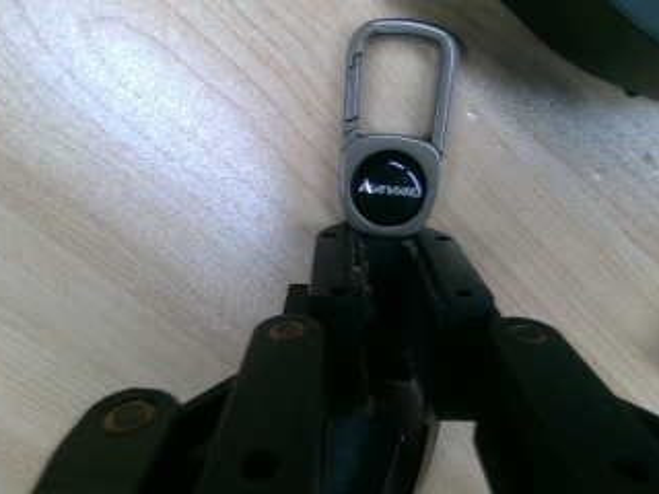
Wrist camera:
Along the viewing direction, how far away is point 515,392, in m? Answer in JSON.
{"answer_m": 0.060}
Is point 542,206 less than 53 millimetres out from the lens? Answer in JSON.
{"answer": false}
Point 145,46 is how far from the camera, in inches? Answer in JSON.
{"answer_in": 3.6}
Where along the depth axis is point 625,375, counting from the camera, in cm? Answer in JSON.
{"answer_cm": 11.5}
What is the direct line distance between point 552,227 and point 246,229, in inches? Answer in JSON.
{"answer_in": 2.8}
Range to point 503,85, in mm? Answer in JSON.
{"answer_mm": 92}
